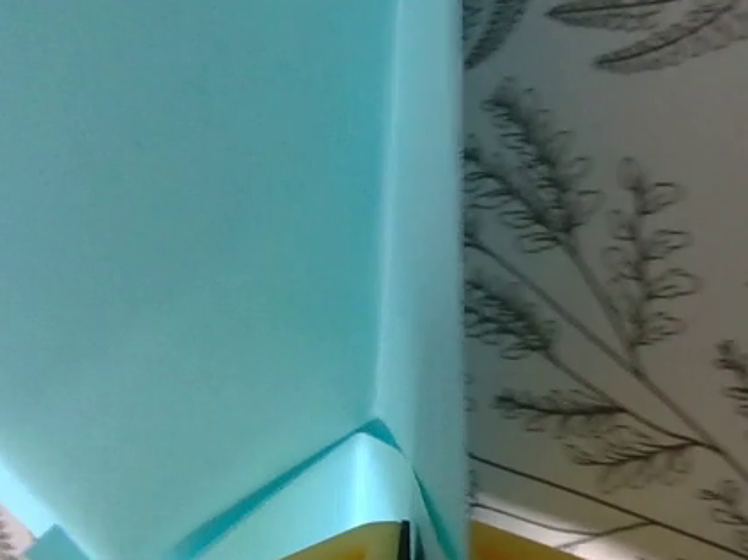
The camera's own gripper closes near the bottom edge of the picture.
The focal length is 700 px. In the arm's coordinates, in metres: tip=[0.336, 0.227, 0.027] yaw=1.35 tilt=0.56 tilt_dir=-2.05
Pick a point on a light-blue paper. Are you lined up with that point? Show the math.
Light-blue paper: pixel (149, 98)
Spot straight below the gripper: (471, 495)
Offset right in the image: about -0.028 m
Offset up in the image: about 0.059 m
Image right, in the arm's axes = (cos(yaw), sin(yaw)) = (cos(1.35), sin(1.35)) = (0.219, 0.976)
Image up, in the arm's axes = (-sin(yaw), cos(yaw)) = (-0.976, 0.219)
Move = offset right * image right + offset up * image up = -0.028 * (0.219, 0.976) + 0.059 * (-0.976, 0.219) = (-0.064, -0.014) m
Target = tip + move = (0.336, 0.227) + (-0.064, -0.014) = (0.272, 0.213) m
Length of the move = sqrt((-0.064)^2 + (-0.014)^2) = 0.066 m
Lined up (within 0.02 m)? 0.066 >= 0.02, so no
